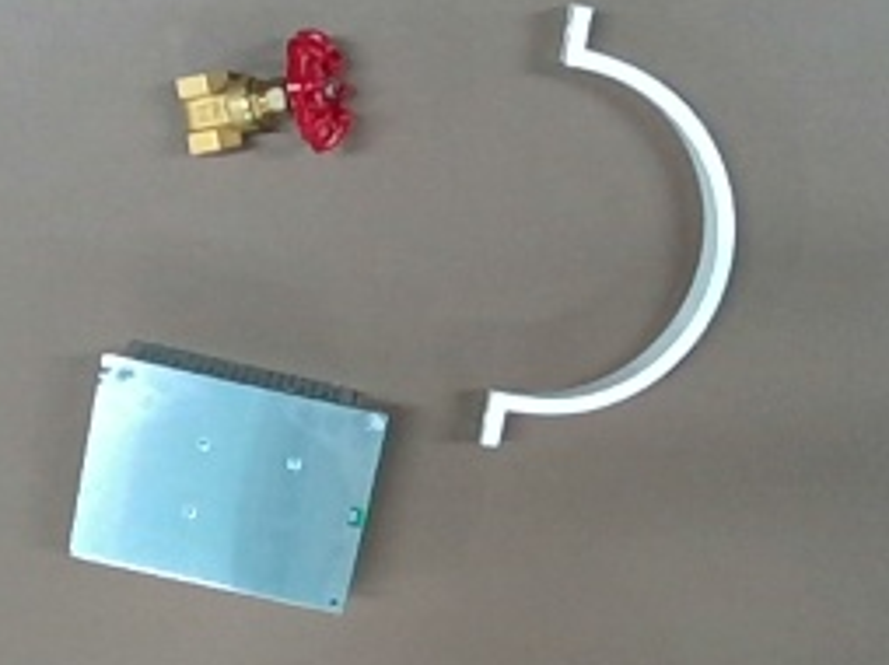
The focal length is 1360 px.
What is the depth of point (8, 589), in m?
0.673
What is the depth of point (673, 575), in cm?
65.4
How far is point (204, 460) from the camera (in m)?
0.613
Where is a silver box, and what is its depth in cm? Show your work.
Pixel: (225, 470)
Opposite edges: (90, 446), (367, 506)
Size in pixels = √((367 − 90)² + (506 − 446)²) = 283 px
True size ≈ 12.8 cm
Depth = focal length × true size / size in pixels = 1360 × 12.8 / 283 = 61.5 cm
